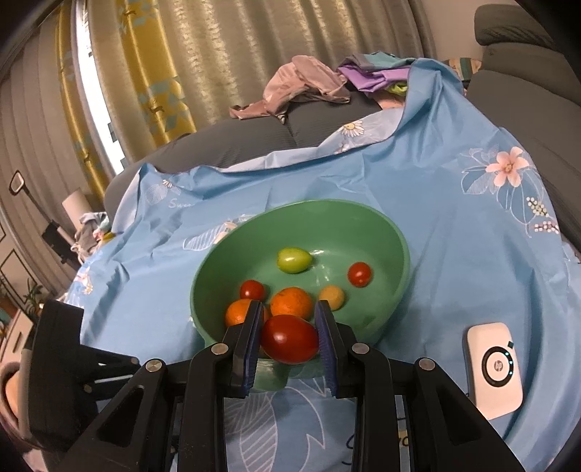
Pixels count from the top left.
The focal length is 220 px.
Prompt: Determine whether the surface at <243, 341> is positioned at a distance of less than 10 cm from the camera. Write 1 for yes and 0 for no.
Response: 1

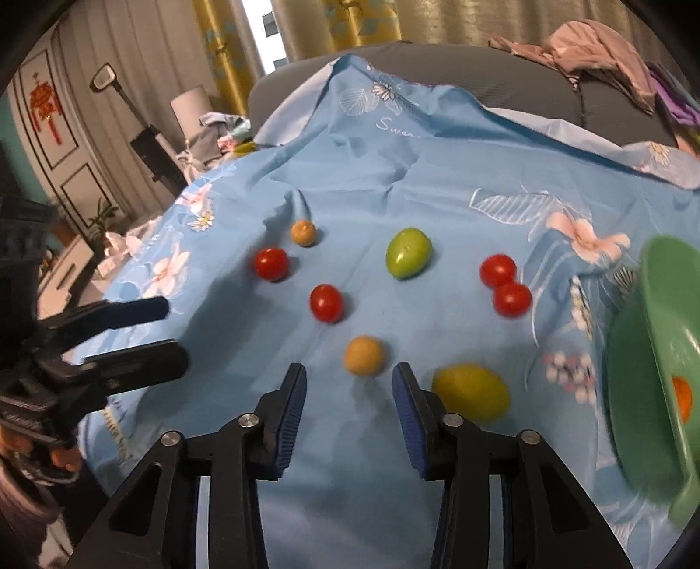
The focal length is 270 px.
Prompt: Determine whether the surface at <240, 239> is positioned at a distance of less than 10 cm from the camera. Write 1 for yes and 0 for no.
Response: 0

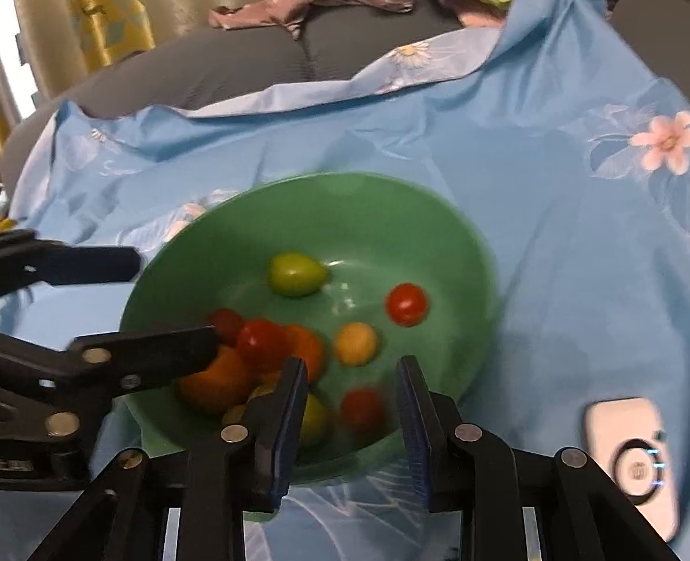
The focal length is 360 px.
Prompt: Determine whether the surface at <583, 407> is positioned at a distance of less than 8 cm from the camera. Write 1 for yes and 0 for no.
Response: 0

